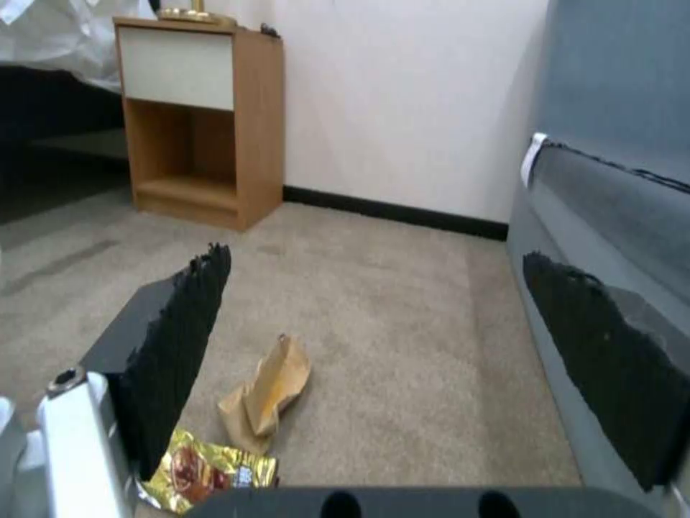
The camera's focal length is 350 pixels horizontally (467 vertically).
Pick the farther one: pixel (28, 365) or pixel (278, 28). pixel (278, 28)
For this image, is pixel (274, 64) less than 500 mm away from the camera? No.
How much is the distance from pixel (296, 80) to pixel (525, 470) in mm? No need to be exact. 1145
What is the depth value of pixel (358, 230) in mm? No need to be exact. 1196
Given pixel (296, 80) and pixel (525, 470), return the one closer to the camera. pixel (525, 470)
how far is pixel (358, 230) from pixel (274, 64) in real life
In mm, please. No need to be exact. 508
Along the viewing direction, how far away is pixel (387, 460) in mm? No need to be exact. 497
